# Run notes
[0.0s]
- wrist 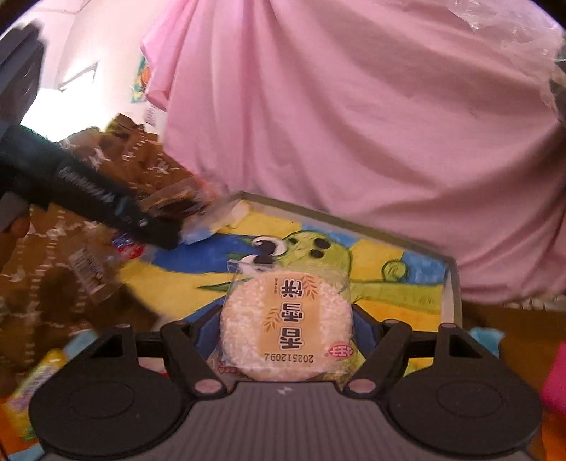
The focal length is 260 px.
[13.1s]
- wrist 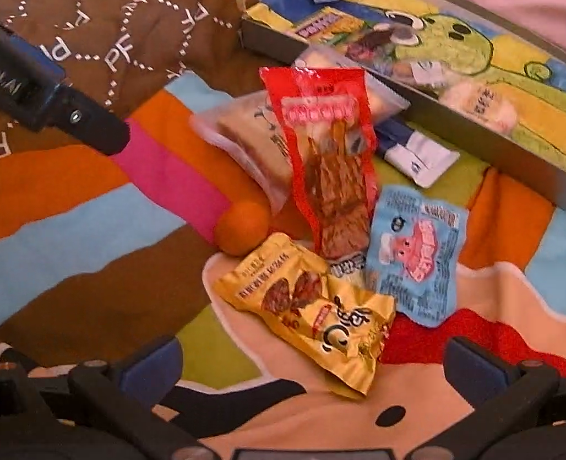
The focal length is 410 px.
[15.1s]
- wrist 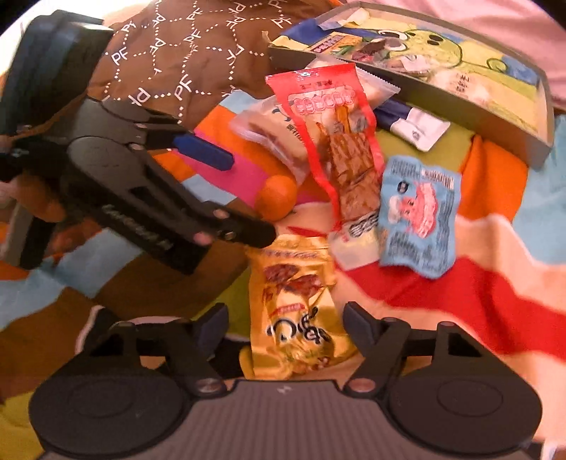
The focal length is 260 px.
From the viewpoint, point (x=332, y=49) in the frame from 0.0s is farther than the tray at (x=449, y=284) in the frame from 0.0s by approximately 5.5 cm.
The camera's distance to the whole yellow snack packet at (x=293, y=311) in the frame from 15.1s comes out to 14.5 cm.
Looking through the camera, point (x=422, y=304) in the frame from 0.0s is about 27.5 cm away.
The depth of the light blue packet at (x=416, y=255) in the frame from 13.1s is 24.5 cm.
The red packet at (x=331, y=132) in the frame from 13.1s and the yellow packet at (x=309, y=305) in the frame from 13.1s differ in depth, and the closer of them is the yellow packet.
